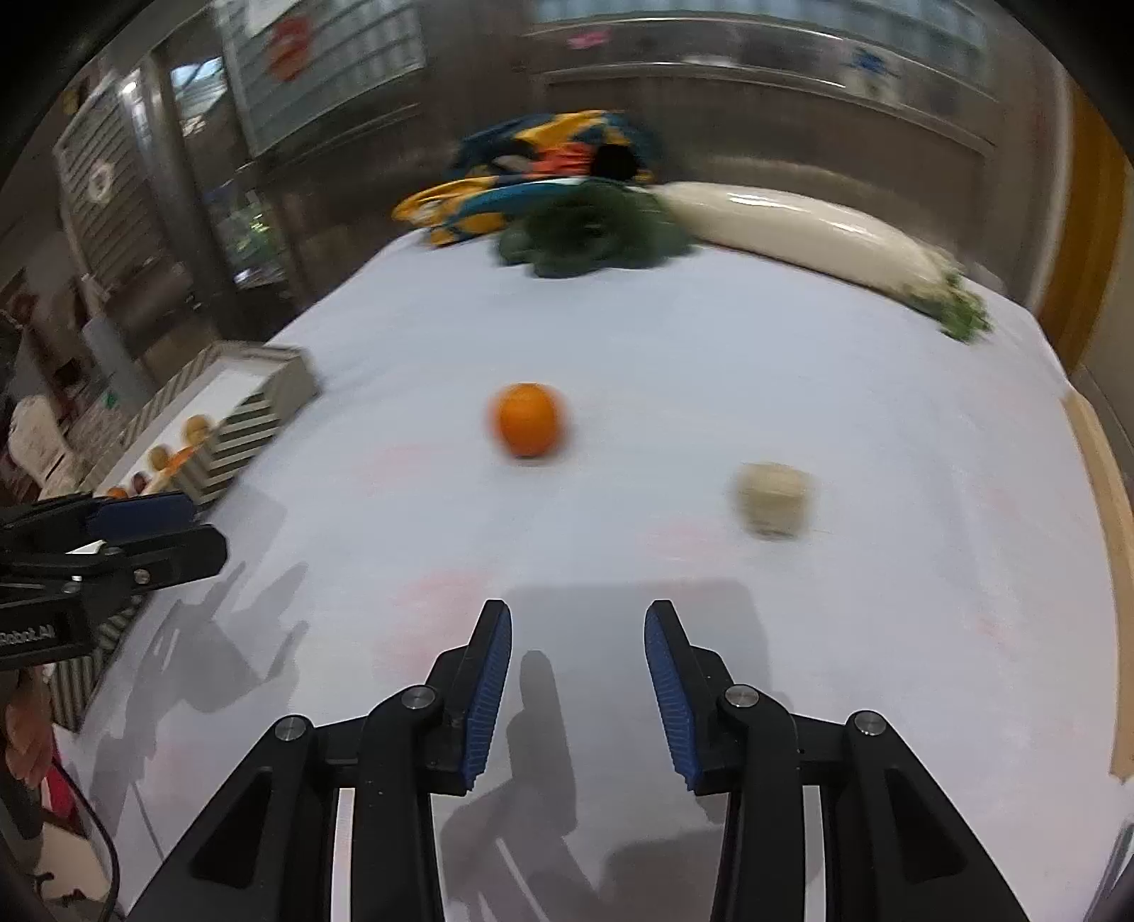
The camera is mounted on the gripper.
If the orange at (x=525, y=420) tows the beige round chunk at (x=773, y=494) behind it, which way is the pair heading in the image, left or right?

Left

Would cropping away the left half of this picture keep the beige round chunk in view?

Yes

